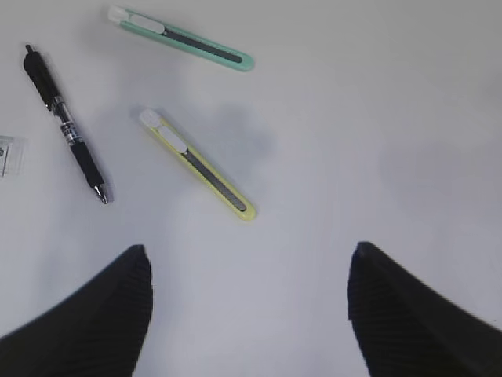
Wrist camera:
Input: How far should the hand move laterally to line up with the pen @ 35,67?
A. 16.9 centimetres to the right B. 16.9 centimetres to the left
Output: B
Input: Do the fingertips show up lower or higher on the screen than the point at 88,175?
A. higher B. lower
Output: B
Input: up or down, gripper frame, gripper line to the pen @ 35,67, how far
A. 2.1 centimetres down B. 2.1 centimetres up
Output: B
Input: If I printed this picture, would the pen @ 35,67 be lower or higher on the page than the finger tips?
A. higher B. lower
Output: A
